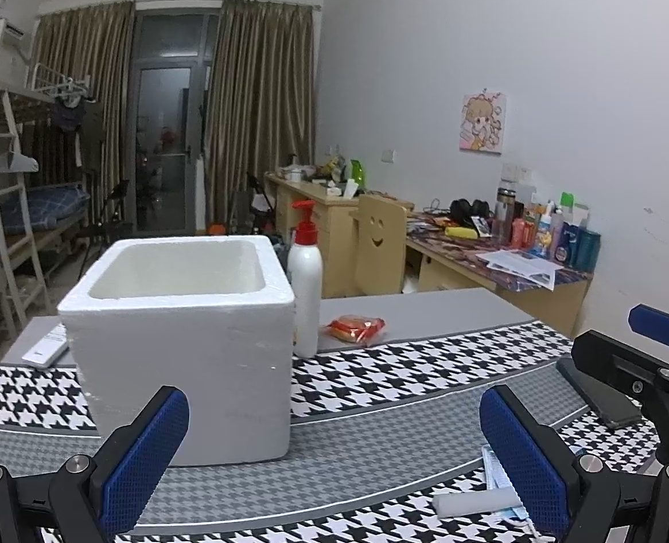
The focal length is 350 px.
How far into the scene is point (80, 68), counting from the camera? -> 2.533 m, roughly.
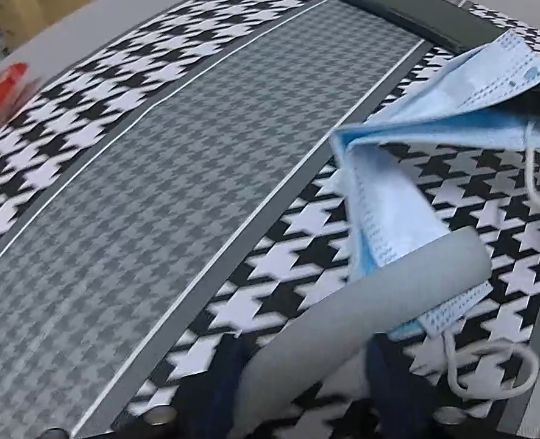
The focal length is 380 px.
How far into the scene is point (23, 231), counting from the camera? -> 0.169 m, roughly.
